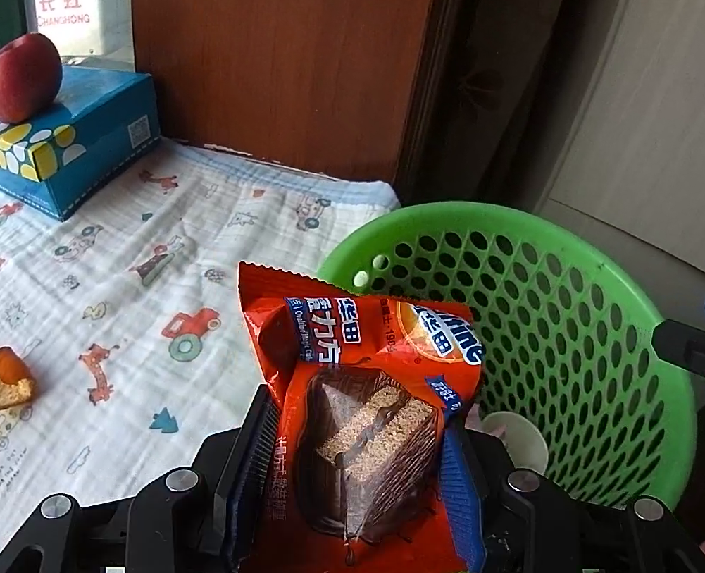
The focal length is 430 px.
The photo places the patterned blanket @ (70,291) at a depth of 28.9 centimeters.
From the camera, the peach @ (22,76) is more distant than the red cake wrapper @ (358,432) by 17.3 centimeters.
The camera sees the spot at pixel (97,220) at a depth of 34.5 centimeters.
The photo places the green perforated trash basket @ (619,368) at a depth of 29.7 centimeters.
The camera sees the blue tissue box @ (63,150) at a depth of 30.0 centimeters.
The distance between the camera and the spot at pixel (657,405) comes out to 24.4 centimeters.
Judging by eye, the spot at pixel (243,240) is 33.4 centimeters from the camera.
